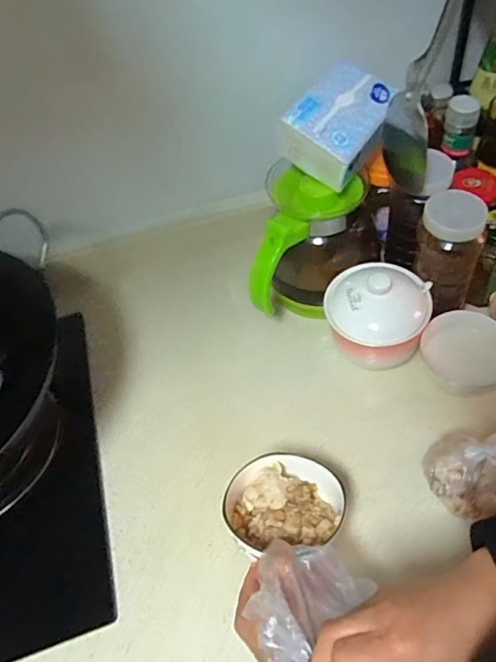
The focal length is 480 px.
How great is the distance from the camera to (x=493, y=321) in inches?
21.28

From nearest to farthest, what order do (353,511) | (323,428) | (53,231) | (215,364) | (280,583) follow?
(280,583) < (353,511) < (323,428) < (215,364) < (53,231)

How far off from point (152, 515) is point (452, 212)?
470 mm

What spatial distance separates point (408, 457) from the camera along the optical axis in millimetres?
526

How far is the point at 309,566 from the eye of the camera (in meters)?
0.387

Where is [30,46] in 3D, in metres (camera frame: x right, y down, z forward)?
(-0.214, -0.292, 0.601)

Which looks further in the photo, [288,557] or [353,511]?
[353,511]

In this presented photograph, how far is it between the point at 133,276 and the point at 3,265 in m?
0.167

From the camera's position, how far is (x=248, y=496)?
46.9 cm

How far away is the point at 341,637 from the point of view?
297 millimetres

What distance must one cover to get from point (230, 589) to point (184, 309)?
0.371m

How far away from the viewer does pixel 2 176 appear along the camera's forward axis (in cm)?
70.9

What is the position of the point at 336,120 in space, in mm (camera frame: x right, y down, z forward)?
(106, -225, 542)

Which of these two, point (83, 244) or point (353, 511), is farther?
point (83, 244)

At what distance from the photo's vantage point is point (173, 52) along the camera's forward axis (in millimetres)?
600

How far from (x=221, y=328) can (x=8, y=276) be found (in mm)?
244

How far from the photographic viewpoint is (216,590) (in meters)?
0.485

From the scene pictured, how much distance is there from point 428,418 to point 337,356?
14.3 centimetres

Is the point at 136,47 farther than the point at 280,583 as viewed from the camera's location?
Yes

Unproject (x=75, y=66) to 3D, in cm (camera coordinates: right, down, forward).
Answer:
(-17.3, -28.1, 60.9)

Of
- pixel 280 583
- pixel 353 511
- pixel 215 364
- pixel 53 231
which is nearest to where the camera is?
pixel 280 583

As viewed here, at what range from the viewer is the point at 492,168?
60.7 cm

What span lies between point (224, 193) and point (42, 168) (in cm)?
22.5
